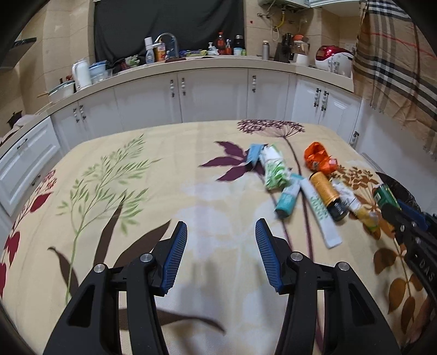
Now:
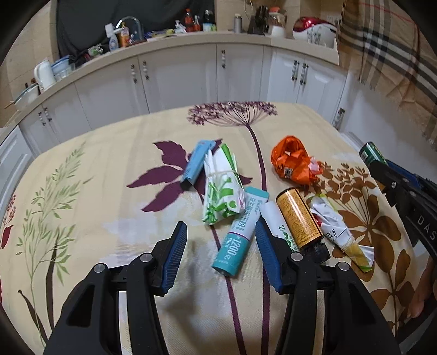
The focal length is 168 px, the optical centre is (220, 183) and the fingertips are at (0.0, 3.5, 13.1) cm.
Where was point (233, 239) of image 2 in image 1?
[287, 195]
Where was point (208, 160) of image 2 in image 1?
[265, 152]
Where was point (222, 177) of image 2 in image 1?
[276, 162]
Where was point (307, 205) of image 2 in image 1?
[329, 185]
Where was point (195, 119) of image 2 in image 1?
[244, 129]
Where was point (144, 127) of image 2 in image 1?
[203, 130]
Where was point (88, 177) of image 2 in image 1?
[157, 158]
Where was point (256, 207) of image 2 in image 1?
[297, 181]
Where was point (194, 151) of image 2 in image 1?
[250, 149]
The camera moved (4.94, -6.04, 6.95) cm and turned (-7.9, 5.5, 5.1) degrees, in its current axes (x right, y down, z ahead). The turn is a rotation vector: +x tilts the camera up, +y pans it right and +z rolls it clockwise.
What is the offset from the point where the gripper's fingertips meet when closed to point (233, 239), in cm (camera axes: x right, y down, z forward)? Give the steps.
Same point in image 1: (287, 195)
Lens distortion: small
Without the rotation = (287, 195) rotated by (7.9, -5.5, -5.1) degrees = (269, 167)
Parallax in y = 167 − 239 = -72 px
Pixels from centre = 167 − 183 = -16 px
Depth = (focal length × move down − pixels from centre × move ahead) ÷ parallax = (168 × (-6.04) − (-16) × 6.95) ÷ (-72) = (-1014.72 − (-111.2)) ÷ (-72) = -903.52 ÷ (-72) = 12.5 cm
Right of the camera ≈ 1.0 cm
Down from the camera ≈ 4.4 cm
From the fingertips = (right, down, depth) − fingertips = (1.0, 4.4, 12.5) − (0.0, 3.5, 13.1) = (1.0, 0.9, -0.6) cm
Is that point where the fingertips would close? yes
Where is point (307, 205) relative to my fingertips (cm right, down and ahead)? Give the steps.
Same point in image 1: (329, 185)
Lens distortion: too large to triangulate
Depth by eye ≈ 14.6 cm
Right of the camera ≈ 8.4 cm
Down from the camera ≈ 2.1 cm
From the fingertips = (right, down, depth) − fingertips = (8.4, 2.1, 14.6) − (0.0, 3.5, 13.1) = (8.4, -1.4, 1.5) cm
Is that point where the fingertips would close? no
